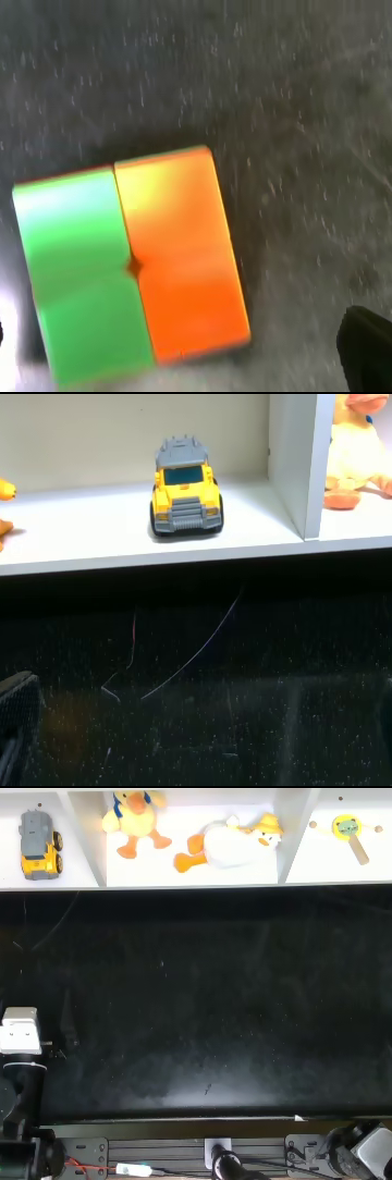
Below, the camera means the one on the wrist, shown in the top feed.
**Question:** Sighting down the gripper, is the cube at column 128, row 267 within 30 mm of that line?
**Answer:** Yes.

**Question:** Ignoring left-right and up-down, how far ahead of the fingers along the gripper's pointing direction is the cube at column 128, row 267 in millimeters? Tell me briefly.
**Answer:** Looks like 13 mm.

